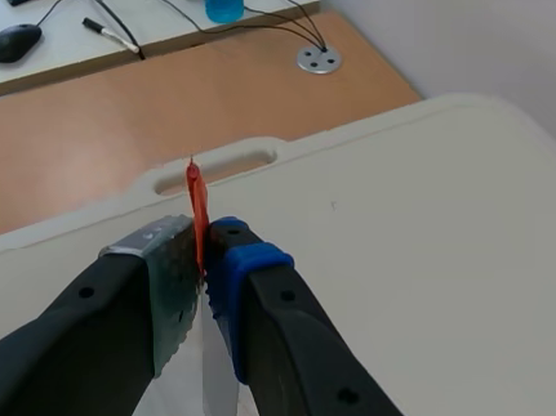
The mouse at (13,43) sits 80.8 centimetres from the camera.
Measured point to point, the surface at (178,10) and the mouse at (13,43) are 28.2 centimetres apart.
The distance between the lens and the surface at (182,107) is 76.0 centimetres.
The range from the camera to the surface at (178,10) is 89.5 centimetres.
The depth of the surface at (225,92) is 78.3 centimetres.
